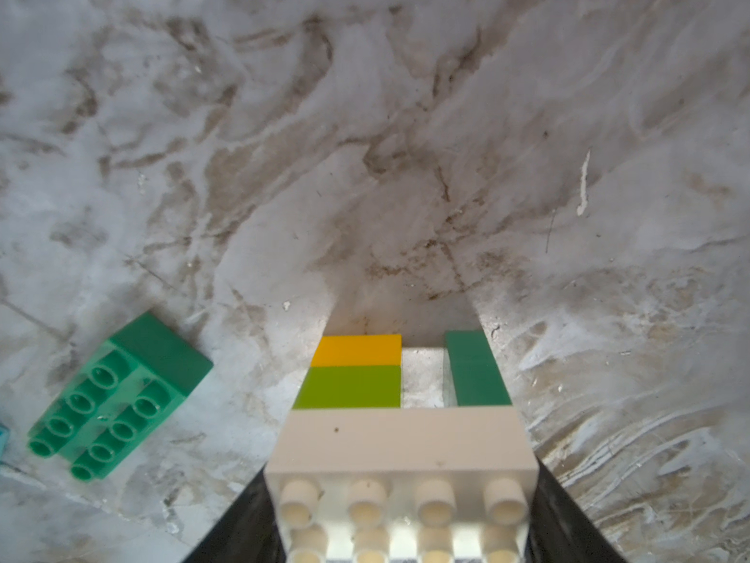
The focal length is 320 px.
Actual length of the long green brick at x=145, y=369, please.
2.6 inches
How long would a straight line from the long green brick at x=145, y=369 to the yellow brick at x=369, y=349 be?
3.0 inches
